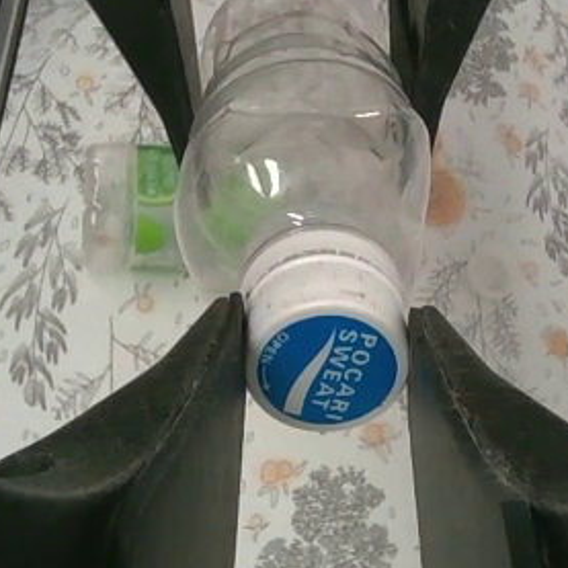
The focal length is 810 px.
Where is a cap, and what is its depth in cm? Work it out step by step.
Pixel: (325, 300)
Edges: (321, 227), (330, 428)
Size in the image = sqrt((330 - 321)^2 + (428 - 227)^2) = 201 px
Actual size ≈ 3.7 cm
Depth = focal length * actual size / size in the image = 810 * 3.7 / 201 = 14.9 cm
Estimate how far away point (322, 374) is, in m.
0.14
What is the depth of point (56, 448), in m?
0.08
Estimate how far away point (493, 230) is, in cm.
50.9
